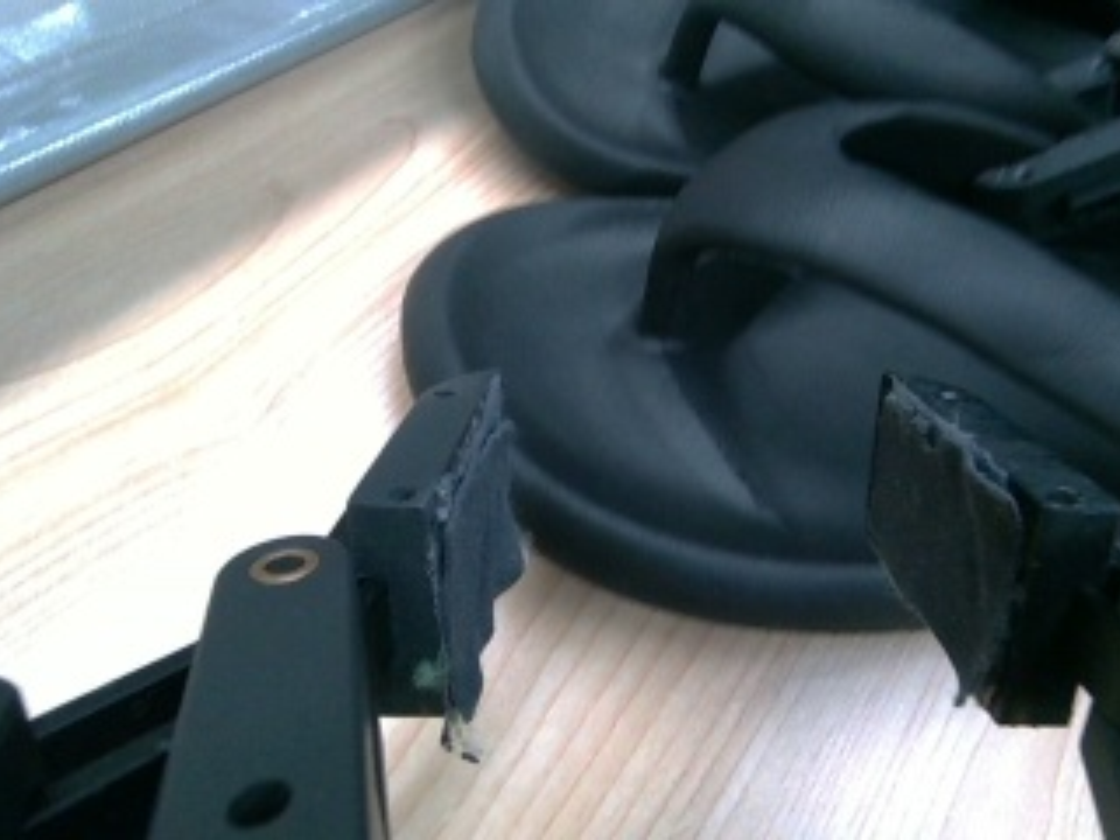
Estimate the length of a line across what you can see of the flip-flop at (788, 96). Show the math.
Actual size ≈ 15.2 cm
Edge pixels: (488, 96), (1065, 96)
Size in pixels = 1065 − 488 = 577 px
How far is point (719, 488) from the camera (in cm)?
16.0
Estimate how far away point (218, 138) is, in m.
0.191
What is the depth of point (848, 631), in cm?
16.3
